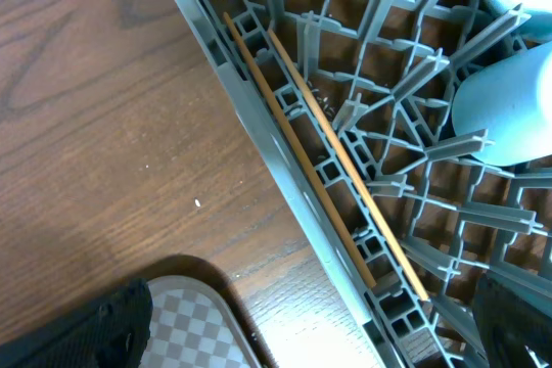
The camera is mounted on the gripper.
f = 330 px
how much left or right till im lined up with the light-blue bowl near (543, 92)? Right by 12.3 cm
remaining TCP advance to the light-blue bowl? Approx. 10.3 cm
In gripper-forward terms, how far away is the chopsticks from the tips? Approx. 16.9 cm
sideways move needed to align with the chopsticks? Right by 2.6 cm
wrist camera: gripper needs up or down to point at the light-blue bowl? Up
